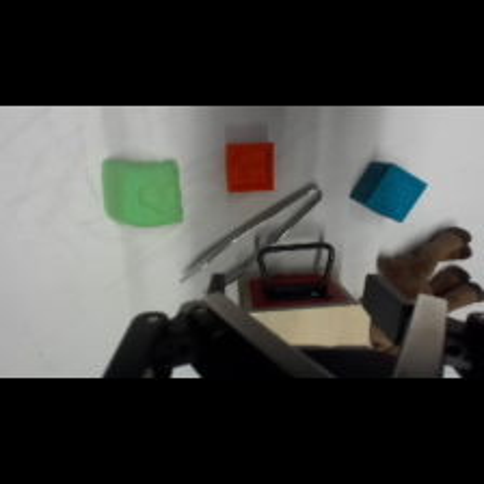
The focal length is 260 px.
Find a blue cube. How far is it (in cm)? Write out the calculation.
Location: (387, 191)
Opposite edges: (361, 174), (411, 204)
Span in pixels = √((411 − 361)² + (204 − 174)²) = 58 px
Real span ≈ 7.5 cm
Distance = focal length × real span ÷ span in pixels = 260 × 7.5 ÷ 58 = 33.6 cm
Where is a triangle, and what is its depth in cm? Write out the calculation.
Location: (141, 191)
Opposite edges: (104, 193), (180, 193)
Span in pixels = 180 − 104 = 76 px
Real span ≈ 9.3 cm
Distance = focal length × real span ÷ span in pixels = 260 × 9.3 ÷ 76 = 31.8 cm
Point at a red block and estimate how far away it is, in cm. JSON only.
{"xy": [249, 167], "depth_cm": 30.9}
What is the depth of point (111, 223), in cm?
36.8
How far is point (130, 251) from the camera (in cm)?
38.2
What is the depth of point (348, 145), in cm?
35.4
